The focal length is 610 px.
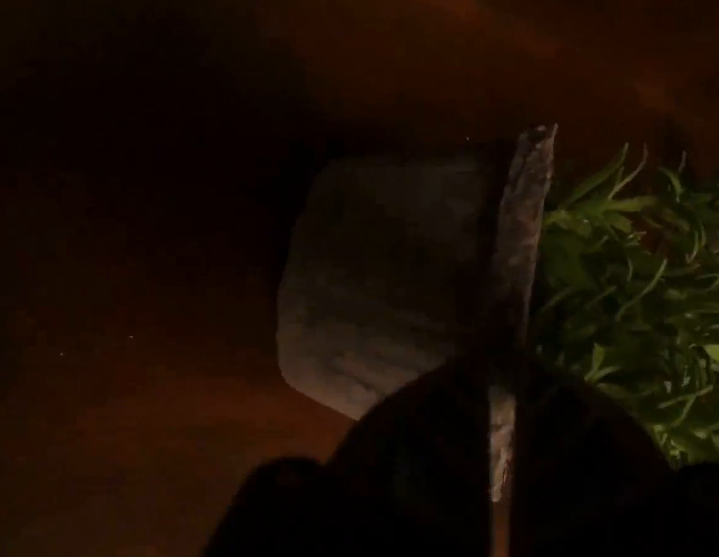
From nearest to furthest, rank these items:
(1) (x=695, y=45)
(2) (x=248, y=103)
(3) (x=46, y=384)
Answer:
1. (3) (x=46, y=384)
2. (2) (x=248, y=103)
3. (1) (x=695, y=45)

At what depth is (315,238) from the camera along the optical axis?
169 mm

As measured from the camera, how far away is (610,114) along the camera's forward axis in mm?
327

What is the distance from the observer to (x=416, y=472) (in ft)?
0.29

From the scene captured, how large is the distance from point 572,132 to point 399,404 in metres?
0.24

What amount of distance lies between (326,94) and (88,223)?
9.4cm

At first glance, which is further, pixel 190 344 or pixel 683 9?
pixel 683 9

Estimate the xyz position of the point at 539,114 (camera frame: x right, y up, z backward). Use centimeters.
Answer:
(8.8, 8.2, -28.9)

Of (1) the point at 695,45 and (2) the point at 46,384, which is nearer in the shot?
(2) the point at 46,384

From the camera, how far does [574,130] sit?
303 mm

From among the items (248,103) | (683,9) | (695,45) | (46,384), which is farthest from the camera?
(695,45)

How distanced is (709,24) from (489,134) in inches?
6.28

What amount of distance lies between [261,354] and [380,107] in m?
0.11

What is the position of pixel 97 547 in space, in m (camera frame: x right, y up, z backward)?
(-0.065, -0.066, -0.155)

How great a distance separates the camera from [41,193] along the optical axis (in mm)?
167

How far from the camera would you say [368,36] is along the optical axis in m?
0.24

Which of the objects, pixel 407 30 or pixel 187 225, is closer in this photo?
pixel 187 225

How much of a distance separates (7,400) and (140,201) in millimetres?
62

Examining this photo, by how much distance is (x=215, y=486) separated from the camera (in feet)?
0.57

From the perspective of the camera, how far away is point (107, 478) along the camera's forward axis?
160 millimetres

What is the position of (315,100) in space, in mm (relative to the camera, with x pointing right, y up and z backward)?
(-18, 64, -220)

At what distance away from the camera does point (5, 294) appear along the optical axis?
0.16 meters

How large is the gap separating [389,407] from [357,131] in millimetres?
144
